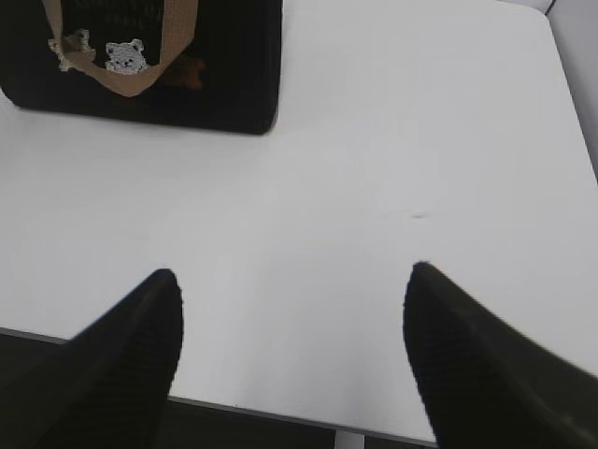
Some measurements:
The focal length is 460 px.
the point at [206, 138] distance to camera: 0.422 meters
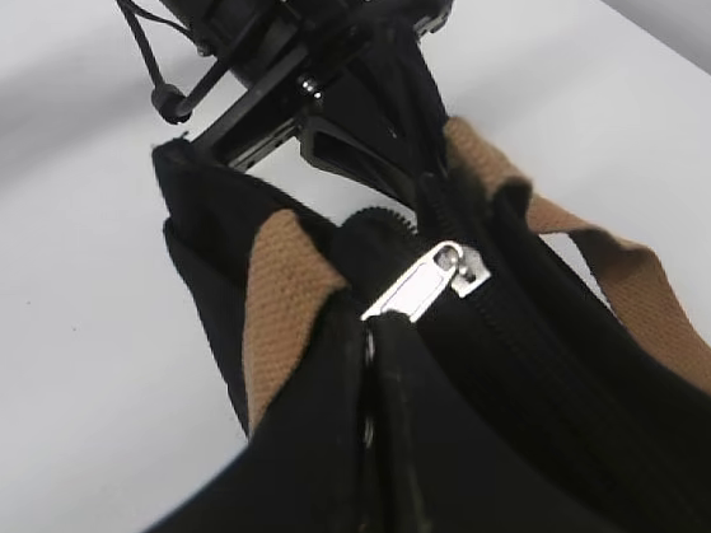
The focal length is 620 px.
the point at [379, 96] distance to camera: 0.236 meters
